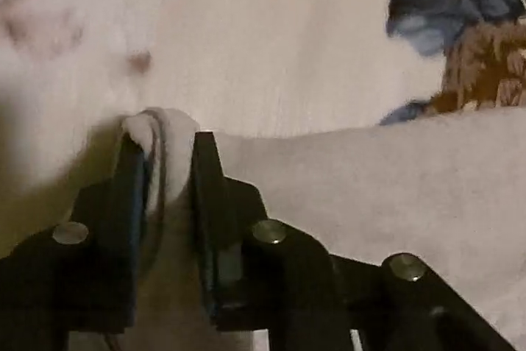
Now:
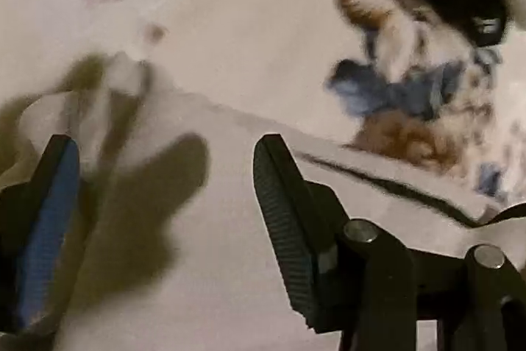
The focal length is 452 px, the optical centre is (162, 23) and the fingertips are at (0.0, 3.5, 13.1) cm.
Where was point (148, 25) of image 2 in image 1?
[125, 57]
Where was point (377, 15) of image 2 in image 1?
out of view
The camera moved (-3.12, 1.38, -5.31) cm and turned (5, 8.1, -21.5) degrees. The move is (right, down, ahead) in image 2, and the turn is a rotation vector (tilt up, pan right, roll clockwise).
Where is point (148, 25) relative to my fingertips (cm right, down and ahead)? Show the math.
Match in image 1: (125, 57)
Lens distortion: small
Corrected for the turn = (125, 57) rotated by (-5, -8.1, 21.5) degrees = (43, 69)
Shift in x = 43 - 148 = -105 px
Pixels from centre = 43 - 162 = -119 px
Depth = (focal length * move right - pixels from centre * move ahead) / shift = (452 * (-3.12) - (-119) * (-5.31)) / (-105) = (-1410.24 - 631.89) / (-105) = -2042.13 / (-105) = 19.4 cm
Right of the camera = (x - centre x) * depth / focal length = (148 - 162) * 19.4 / 452 = -0.6 cm
Down from the camera = (y - centre y) * depth / focal length = (25 - 23) * 19.4 / 452 = 0.1 cm
Offset = (right, down, depth) - fingertips = (-0.6, 0.1, 19.4) - (0.0, 3.5, 13.1) = (-0.6, -3.4, 6.3) cm
Between the fingers? no
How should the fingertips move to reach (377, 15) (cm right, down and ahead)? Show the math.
Match in image 1: out of view, so can't triangulate
Estimated depth: about 25.9 cm
Right of the camera: about 13.4 cm
Down from the camera: about -0.5 cm
Offset = (right, down, depth) - fingertips = (13.4, -0.5, 25.9) - (0.0, 3.5, 13.1) = (13.4, -4.0, 12.8) cm
Between the fingers? no
